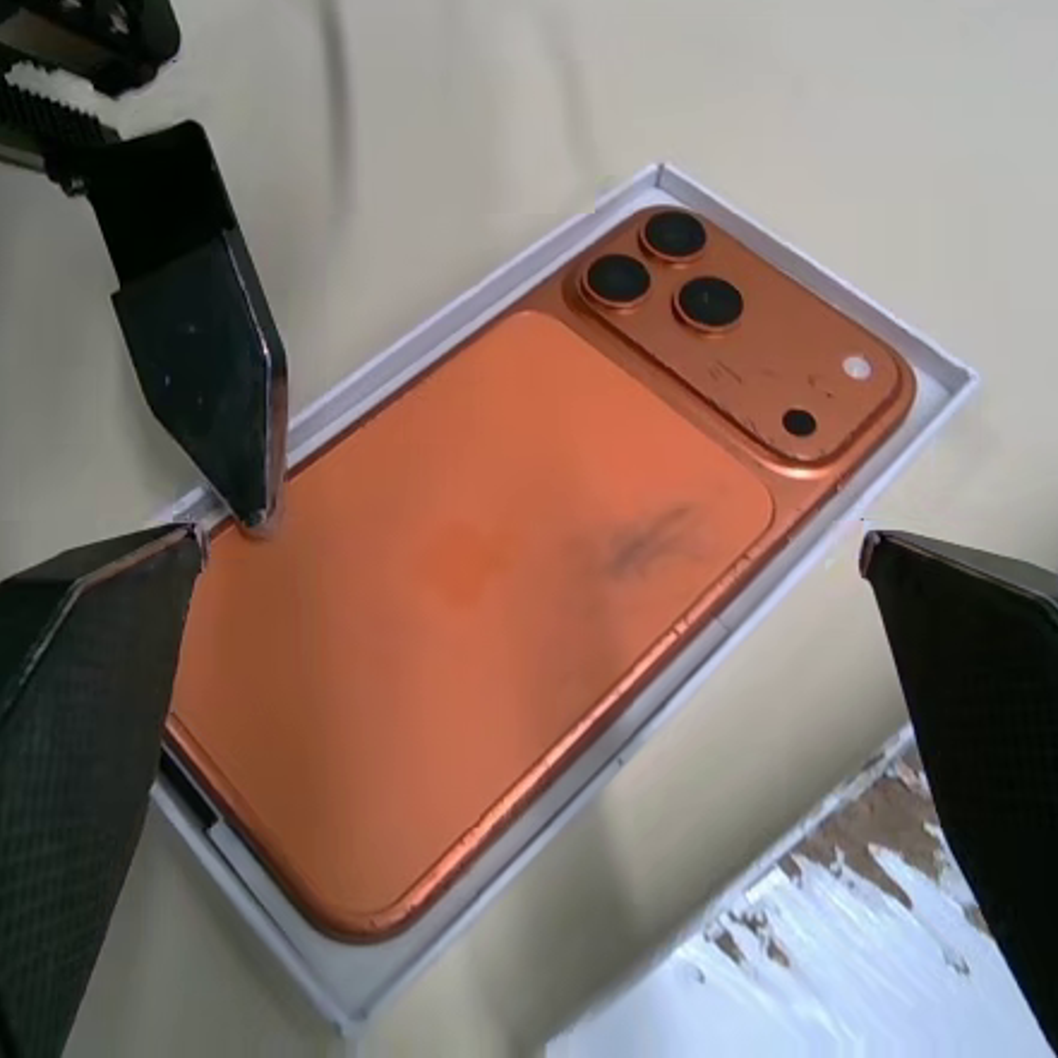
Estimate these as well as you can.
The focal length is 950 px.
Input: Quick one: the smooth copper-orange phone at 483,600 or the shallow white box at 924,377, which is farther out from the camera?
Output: The shallow white box
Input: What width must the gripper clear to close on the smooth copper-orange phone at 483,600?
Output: 74 millimetres
